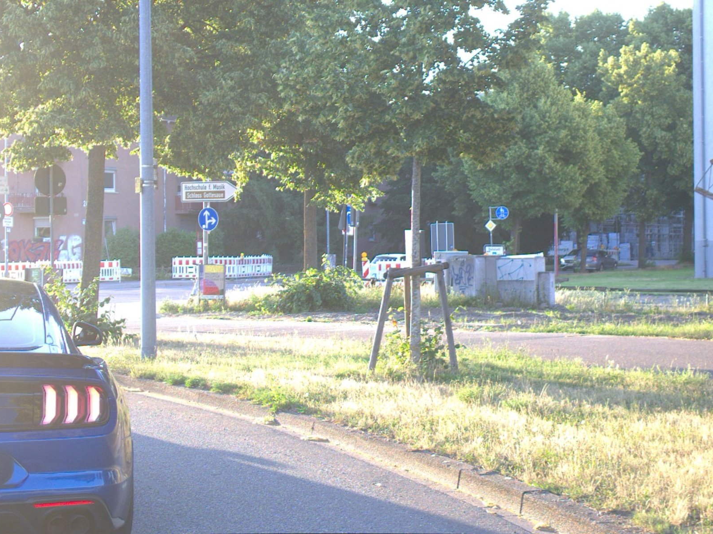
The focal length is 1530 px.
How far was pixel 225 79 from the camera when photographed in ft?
74.1

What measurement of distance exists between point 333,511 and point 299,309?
26.0 metres

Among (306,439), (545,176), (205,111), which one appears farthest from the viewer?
(545,176)

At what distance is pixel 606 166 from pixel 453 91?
58.5 metres

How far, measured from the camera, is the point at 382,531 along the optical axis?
878cm

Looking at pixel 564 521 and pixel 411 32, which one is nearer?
pixel 564 521

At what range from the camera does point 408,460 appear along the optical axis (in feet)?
36.3

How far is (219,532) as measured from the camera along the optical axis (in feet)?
28.3

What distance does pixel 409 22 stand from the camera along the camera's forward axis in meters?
16.5

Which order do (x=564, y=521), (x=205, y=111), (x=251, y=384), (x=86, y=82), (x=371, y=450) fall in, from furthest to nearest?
(x=205, y=111) > (x=86, y=82) > (x=251, y=384) > (x=371, y=450) > (x=564, y=521)

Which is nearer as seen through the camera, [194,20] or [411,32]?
[411,32]

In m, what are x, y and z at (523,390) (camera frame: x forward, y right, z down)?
(15.98, 1.74, 1.28)

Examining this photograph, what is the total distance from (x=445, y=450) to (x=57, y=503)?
17.0 feet

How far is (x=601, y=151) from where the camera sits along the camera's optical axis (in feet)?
237

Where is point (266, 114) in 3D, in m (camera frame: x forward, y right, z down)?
(22.12, -1.31, -2.20)

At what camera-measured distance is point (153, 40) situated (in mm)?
20989

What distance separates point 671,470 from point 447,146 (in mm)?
6045

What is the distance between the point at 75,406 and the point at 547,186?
66.4m

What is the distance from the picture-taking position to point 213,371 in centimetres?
1870

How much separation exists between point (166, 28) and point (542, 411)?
1036cm

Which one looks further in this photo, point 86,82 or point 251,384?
point 86,82

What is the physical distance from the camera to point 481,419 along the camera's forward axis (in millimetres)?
13693

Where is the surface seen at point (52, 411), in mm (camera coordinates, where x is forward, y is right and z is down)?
(6558, -1308, 622)
